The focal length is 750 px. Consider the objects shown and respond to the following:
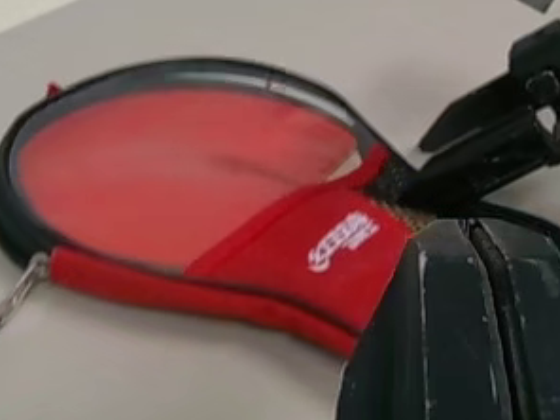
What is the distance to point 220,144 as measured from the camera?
392 mm

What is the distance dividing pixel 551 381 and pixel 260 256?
0.778 feet

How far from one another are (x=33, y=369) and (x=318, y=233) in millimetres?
113

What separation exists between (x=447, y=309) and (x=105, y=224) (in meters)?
0.283

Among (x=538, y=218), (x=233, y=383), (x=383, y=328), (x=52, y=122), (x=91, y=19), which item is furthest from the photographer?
(x=91, y=19)

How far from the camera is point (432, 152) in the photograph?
0.342 m

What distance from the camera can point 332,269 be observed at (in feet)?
0.924

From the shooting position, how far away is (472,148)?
1.047 ft

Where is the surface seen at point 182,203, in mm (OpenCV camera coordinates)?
(-43, -3, 352)

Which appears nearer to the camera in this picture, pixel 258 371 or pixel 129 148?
pixel 258 371

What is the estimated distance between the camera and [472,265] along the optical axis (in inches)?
3.01

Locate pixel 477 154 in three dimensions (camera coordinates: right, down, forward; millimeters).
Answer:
(86, -24, 317)

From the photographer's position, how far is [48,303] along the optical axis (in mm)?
310

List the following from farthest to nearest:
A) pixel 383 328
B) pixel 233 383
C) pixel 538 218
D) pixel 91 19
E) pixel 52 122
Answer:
pixel 91 19, pixel 52 122, pixel 538 218, pixel 233 383, pixel 383 328

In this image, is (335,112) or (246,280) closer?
(246,280)

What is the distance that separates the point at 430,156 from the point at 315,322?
0.112 m

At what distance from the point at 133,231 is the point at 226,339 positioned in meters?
0.074

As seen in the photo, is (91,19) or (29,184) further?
(91,19)

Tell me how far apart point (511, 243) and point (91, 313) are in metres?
0.244

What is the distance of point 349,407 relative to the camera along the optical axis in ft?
0.230

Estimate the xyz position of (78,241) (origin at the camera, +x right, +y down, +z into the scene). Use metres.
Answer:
(-0.081, 0.013, 0.324)

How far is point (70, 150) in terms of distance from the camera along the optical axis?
38.7 centimetres

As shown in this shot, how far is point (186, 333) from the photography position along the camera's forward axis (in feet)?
0.954
